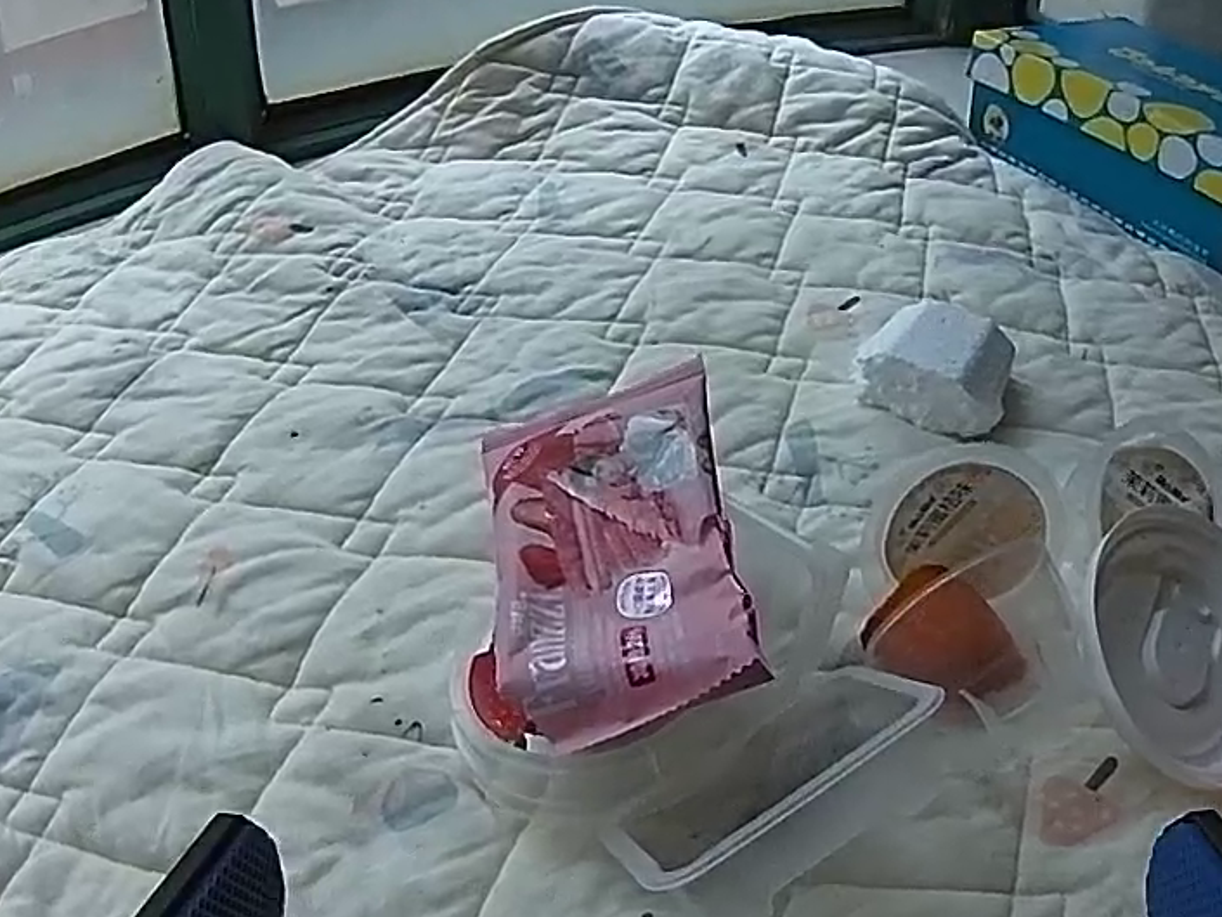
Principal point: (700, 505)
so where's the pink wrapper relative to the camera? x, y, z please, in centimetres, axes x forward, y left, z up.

(28.1, 2.1, -2.4)

